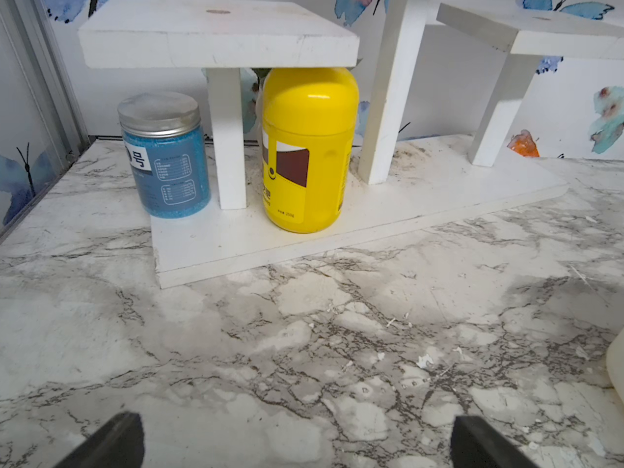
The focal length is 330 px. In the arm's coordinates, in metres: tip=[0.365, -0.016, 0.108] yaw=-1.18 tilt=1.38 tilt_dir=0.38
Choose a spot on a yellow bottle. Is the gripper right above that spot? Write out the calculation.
Yellow bottle: pixel (307, 148)
Going straight down, the gripper lands: below the picture
Offset right in the picture ≈ 0.008 m
Offset up in the picture ≈ 0.180 m
Picture right, in the arm's axes = (cos(yaw), sin(yaw)) = (cos(-1.18), sin(-1.18)) = (0.381, -0.925)
Picture up, in the arm's axes = (-sin(yaw), cos(yaw)) = (0.925, 0.381)
Move = offset right × picture right + offset up × picture up = 0.008 × (0.381, -0.925) + 0.180 × (0.925, 0.381) = (0.170, 0.061) m
Goal = tip + move = (0.365, -0.016) + (0.170, 0.061) = (0.535, 0.045) m
Length of the move = √(0.170² + 0.061²) = 0.181 m
Lined up (within 0.02 m)? 0.181 ≥ 0.02, so no
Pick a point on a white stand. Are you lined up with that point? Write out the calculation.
White stand: pixel (406, 218)
Going straight down, the gripper lands: below the picture
Offset right in the picture ≈ 0.110 m
Offset up in the picture ≈ 0.220 m
Picture right, in the arm's axes = (cos(yaw), sin(yaw)) = (cos(-1.18), sin(-1.18)) = (0.381, -0.925)
Picture up, in the arm's axes = (-sin(yaw), cos(yaw)) = (0.925, 0.381)
Move = offset right × picture right + offset up × picture up = 0.110 × (0.381, -0.925) + 0.220 × (0.925, 0.381) = (0.245, -0.018) m
Goal = tip + move = (0.365, -0.016) + (0.245, -0.018) = (0.610, -0.034) m
Length of the move = √(0.245² + (-0.018)²) = 0.246 m
Lined up (within 0.02 m)? 0.246 ≥ 0.02, so no
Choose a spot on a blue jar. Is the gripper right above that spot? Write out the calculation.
Blue jar: pixel (167, 162)
Going straight down, the gripper lands: below the picture
Offset right in the picture ≈ -0.100 m
Offset up in the picture ≈ 0.197 m
Picture right, in the arm's axes = (cos(yaw), sin(yaw)) = (cos(-1.18), sin(-1.18)) = (0.381, -0.925)
Picture up, in the arm's axes = (-sin(yaw), cos(yaw)) = (0.925, 0.381)
Move = offset right × picture right + offset up × picture up = -0.100 × (0.381, -0.925) + 0.197 × (0.925, 0.381) = (0.144, 0.168) m
Goal = tip + move = (0.365, -0.016) + (0.144, 0.168) = (0.509, 0.152) m
Length of the move = √(0.144² + 0.168²) = 0.221 m
Lined up (within 0.02 m)? 0.221 ≥ 0.02, so no
